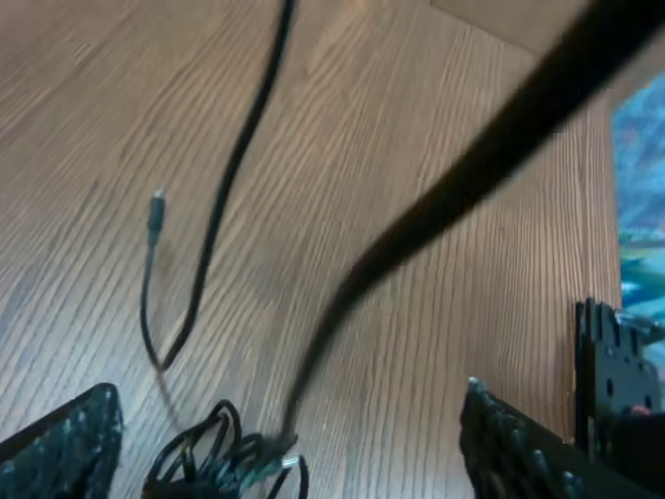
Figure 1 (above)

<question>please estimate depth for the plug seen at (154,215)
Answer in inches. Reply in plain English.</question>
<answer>Looks like 15.2 in.</answer>
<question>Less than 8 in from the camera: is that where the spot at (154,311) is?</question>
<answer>No</answer>
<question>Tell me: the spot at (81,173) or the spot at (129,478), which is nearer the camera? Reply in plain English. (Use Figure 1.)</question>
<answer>Pretty sure it's the spot at (129,478).</answer>
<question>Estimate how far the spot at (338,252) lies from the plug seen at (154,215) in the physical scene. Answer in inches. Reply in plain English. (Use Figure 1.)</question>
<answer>Around 6.7 in, point to point.</answer>
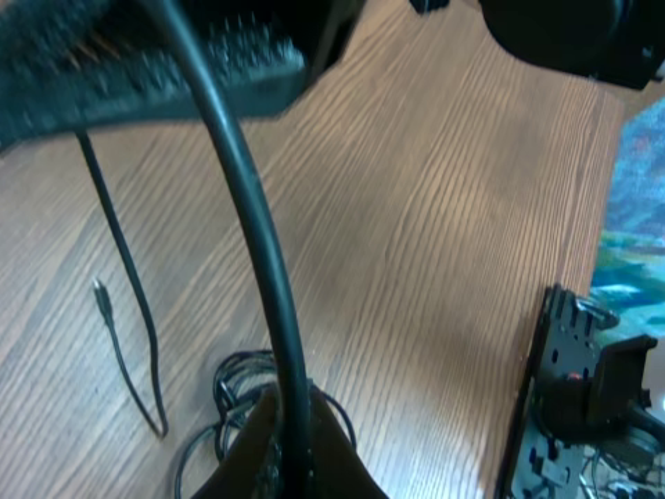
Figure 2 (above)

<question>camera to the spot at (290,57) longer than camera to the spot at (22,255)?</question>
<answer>No</answer>
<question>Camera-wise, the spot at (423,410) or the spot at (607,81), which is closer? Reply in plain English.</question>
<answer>The spot at (607,81) is nearer.</answer>
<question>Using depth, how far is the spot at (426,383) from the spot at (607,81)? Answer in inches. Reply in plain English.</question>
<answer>Around 14.9 in.</answer>
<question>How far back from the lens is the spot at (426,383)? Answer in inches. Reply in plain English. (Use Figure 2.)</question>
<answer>That's 18.9 in.</answer>
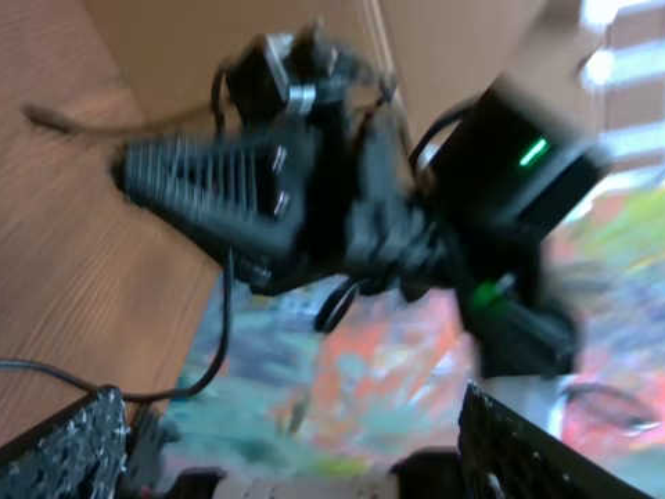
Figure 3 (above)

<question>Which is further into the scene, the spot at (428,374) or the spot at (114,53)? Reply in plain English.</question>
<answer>The spot at (428,374) lies farther out.</answer>
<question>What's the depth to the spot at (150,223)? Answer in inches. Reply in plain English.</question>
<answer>That's 29.1 in.</answer>
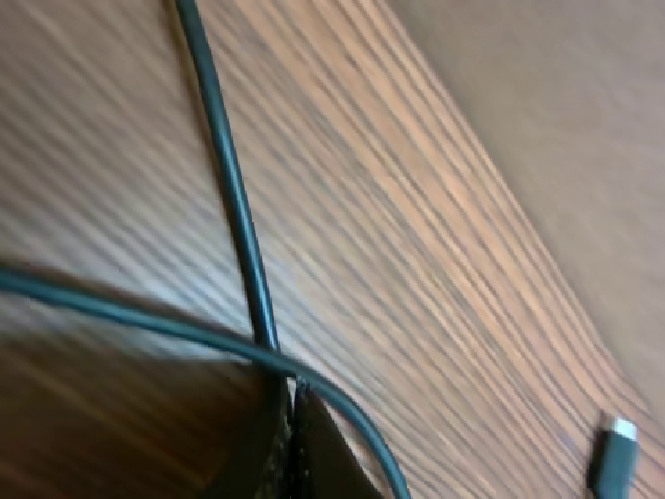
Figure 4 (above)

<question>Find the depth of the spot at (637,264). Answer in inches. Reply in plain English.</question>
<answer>I'd say 6.2 in.</answer>
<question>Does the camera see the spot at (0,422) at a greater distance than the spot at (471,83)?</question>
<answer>No</answer>
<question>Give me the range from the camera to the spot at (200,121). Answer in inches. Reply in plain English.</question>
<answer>Estimated at 3.8 in.</answer>
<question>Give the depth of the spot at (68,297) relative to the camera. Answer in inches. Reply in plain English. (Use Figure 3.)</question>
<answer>Looks like 21.1 in.</answer>
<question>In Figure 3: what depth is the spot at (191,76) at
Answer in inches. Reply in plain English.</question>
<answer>Roughly 29.1 in from the viewpoint.</answer>
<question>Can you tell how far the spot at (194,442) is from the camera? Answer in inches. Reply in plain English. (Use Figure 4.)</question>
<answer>Roughly 3.6 in.</answer>
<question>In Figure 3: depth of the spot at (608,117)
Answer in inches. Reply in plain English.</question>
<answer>30.3 in or so.</answer>
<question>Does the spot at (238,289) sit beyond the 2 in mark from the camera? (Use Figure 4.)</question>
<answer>Yes</answer>
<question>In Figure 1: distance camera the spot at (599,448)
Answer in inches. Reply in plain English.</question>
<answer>The spot at (599,448) sits about 15.5 in away.</answer>
